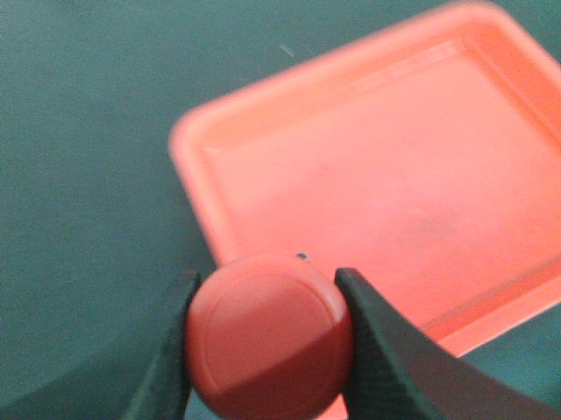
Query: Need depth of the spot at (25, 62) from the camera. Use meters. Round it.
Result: 0.45m.
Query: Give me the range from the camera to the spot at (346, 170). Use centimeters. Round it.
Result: 37cm.
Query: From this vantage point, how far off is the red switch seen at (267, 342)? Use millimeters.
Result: 87mm.
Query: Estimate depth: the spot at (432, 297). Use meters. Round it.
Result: 0.32m.
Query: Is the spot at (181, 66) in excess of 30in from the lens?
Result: No.
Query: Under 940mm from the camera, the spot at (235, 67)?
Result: Yes.
